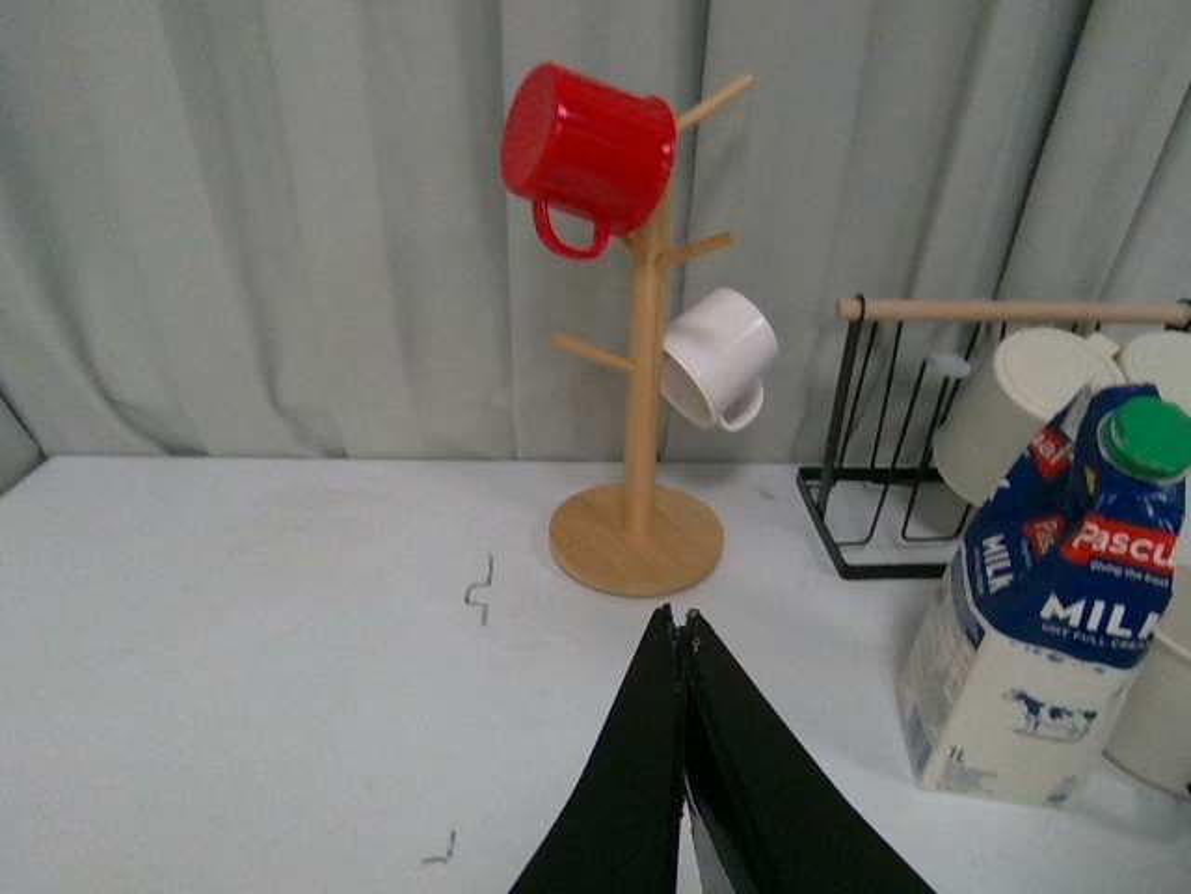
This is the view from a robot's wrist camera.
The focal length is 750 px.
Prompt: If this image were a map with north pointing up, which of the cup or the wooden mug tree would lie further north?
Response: the cup

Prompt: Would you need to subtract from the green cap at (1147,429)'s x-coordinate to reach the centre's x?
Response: yes

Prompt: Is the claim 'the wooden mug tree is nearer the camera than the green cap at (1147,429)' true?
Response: no

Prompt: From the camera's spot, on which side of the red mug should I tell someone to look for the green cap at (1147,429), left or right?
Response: right

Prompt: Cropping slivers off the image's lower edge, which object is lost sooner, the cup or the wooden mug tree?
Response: the wooden mug tree

